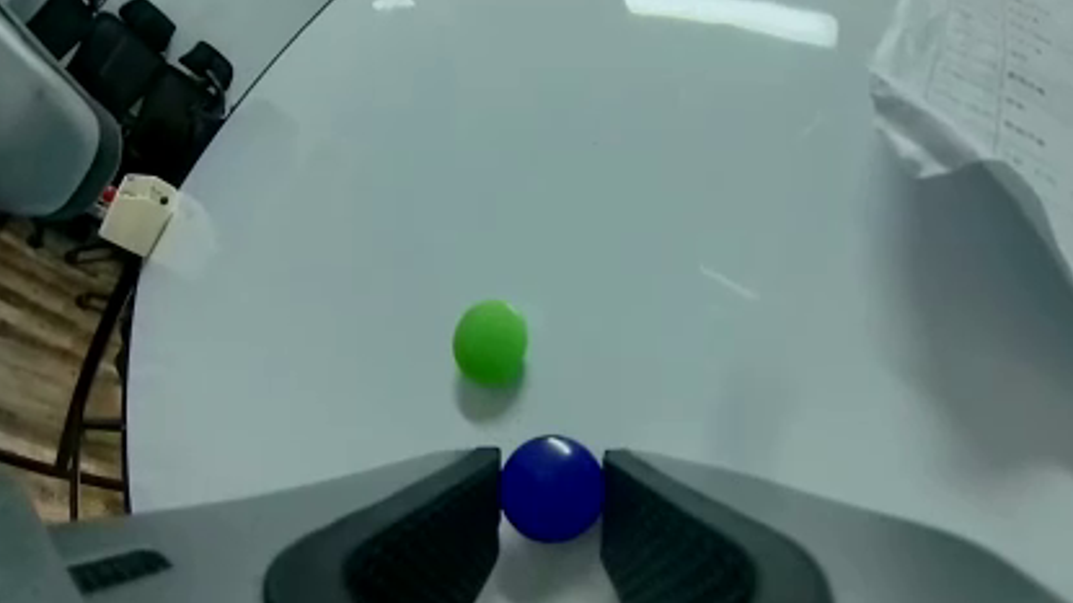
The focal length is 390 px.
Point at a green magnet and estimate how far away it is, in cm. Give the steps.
Position in the image: (489, 342)
Edges: (491, 301), (491, 389)
Size in the image = 389 - 301 = 88 px
Physical size ~ 3.0 cm
Depth = focal length * physical size / size in the image = 390 * 3.0 / 88 = 13.3 cm
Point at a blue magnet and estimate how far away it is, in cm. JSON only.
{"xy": [554, 487], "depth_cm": 10.6}
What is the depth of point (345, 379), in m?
0.165
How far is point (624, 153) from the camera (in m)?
0.152
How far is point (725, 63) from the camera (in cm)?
14.9
